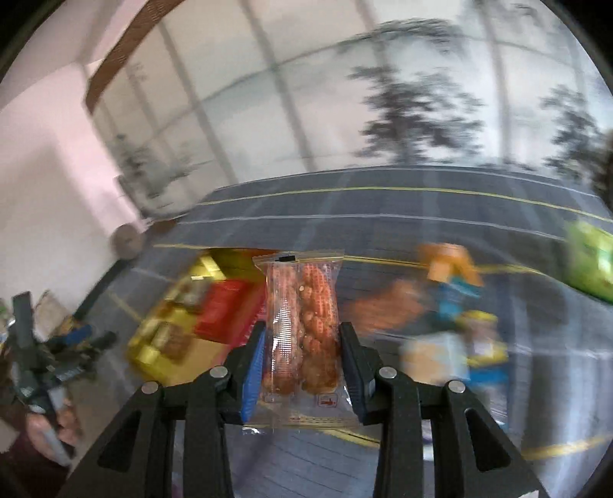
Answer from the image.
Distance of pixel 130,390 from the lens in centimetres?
About 26.0 cm from the camera.
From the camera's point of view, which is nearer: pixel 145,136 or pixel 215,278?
Pixel 215,278 is nearer the lens.
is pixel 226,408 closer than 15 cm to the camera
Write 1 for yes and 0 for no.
1
